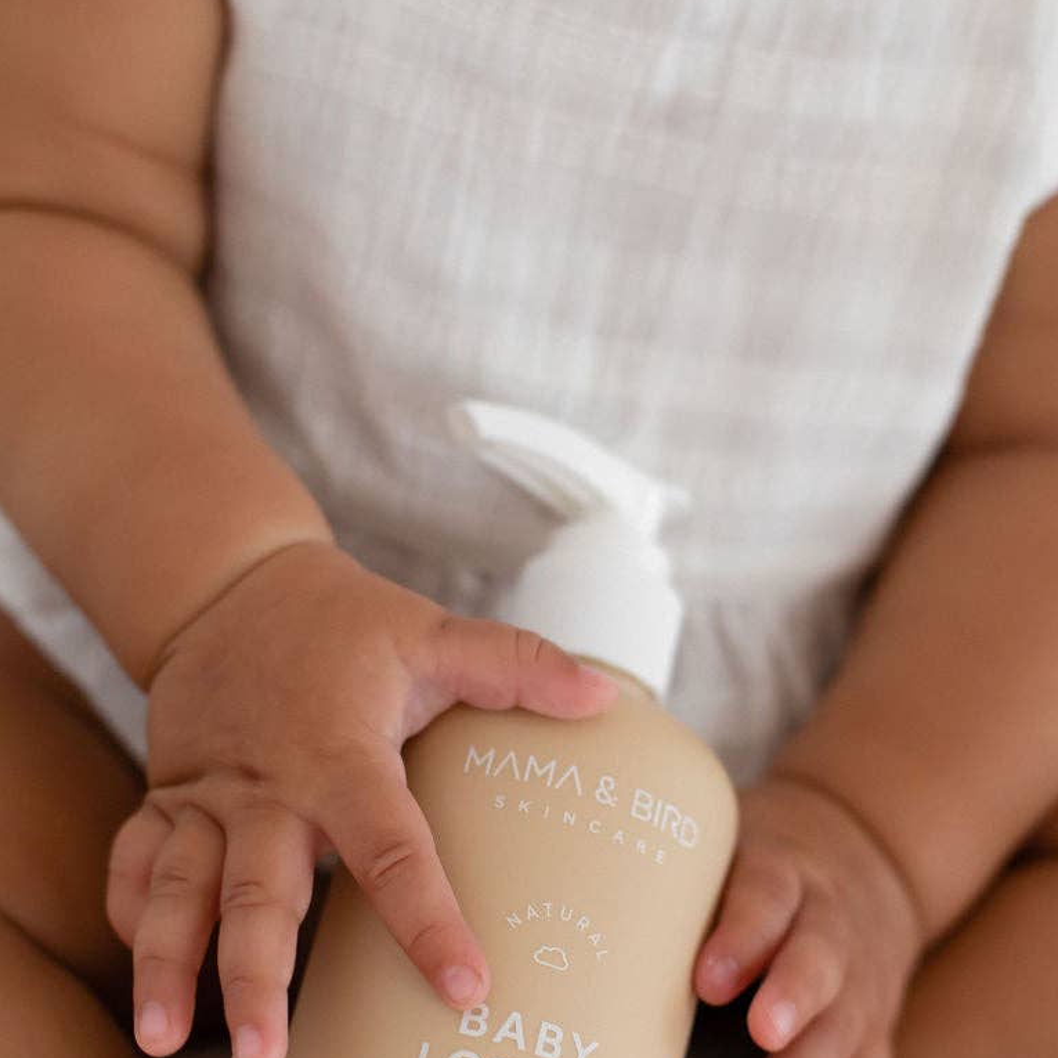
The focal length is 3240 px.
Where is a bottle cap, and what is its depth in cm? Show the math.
Pixel: (589, 546)
Opposite edges: (511, 405), (665, 688)
Span in pixels = √((665 - 511)² + (688 - 405)²) = 322 px
Physical span ≈ 5.5 cm
Distance = focal length × physical span / span in pixels = 3240 × 5.5 / 322 = 55.3 cm
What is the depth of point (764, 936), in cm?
56.7
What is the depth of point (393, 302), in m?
0.693
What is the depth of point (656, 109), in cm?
68.7
